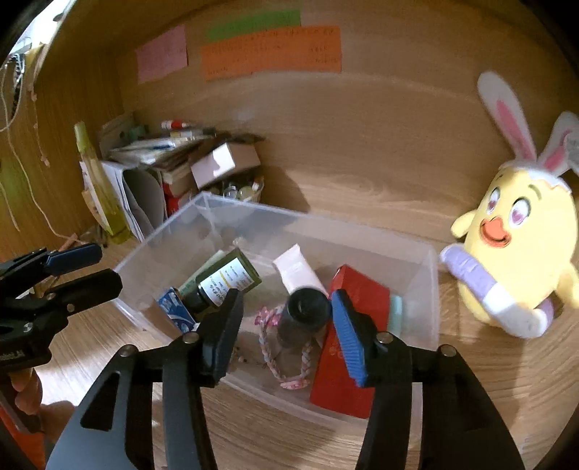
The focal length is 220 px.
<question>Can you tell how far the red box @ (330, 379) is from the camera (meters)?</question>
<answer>Approximately 0.12 meters</answer>
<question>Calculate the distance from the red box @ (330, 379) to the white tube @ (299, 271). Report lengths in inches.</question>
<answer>Approximately 4 inches</answer>
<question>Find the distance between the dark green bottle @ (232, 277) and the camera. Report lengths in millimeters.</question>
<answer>Approximately 194 millimeters</answer>
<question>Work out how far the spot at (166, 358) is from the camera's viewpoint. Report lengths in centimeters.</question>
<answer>Approximately 6 centimeters</answer>
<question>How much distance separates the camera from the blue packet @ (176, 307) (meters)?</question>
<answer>Approximately 0.19 meters</answer>
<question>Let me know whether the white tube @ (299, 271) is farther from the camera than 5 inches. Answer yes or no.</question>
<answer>Yes</answer>
